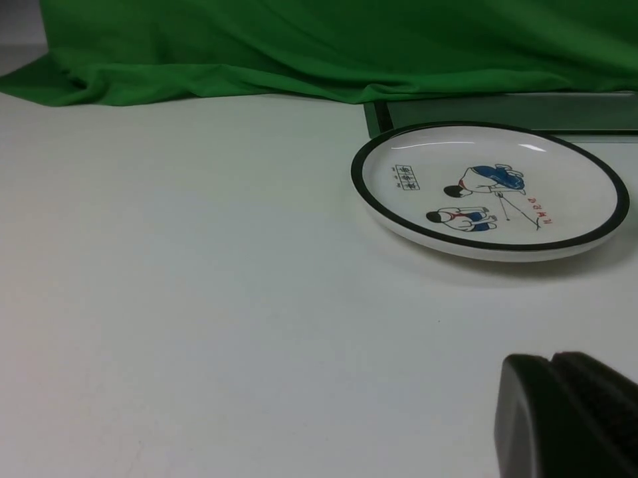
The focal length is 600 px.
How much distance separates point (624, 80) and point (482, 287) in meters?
0.394

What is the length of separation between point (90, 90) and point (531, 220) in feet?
1.374

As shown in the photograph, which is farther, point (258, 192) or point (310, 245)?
point (258, 192)

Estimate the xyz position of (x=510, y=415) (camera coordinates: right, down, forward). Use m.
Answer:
(0.035, 0.032, 0.110)

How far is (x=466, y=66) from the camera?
61.3 cm

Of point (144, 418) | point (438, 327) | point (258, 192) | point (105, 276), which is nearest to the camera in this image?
point (144, 418)

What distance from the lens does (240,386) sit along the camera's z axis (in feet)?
0.963

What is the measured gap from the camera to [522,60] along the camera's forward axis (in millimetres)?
613

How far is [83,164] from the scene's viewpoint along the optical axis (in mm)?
483

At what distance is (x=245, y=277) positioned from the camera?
365 millimetres

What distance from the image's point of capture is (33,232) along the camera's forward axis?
402 mm

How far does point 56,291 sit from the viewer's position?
0.353 meters

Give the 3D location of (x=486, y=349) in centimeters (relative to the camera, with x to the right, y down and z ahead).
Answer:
(8.9, 5.8, 31.7)

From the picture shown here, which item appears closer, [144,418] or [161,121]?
[144,418]

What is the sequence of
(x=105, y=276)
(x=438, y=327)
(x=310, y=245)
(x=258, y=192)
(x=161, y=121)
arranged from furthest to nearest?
(x=161, y=121)
(x=258, y=192)
(x=310, y=245)
(x=105, y=276)
(x=438, y=327)

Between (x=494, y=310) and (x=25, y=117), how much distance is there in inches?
17.96

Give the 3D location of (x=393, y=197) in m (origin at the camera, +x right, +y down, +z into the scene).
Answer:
(0.054, -0.030, 0.433)

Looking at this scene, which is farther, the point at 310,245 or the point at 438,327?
the point at 310,245

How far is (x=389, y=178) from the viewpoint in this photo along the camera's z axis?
45.3 cm

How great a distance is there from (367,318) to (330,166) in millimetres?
184

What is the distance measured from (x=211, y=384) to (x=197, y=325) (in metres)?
0.044

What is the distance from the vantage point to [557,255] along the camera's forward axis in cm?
35.6

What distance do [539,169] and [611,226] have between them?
0.335 feet
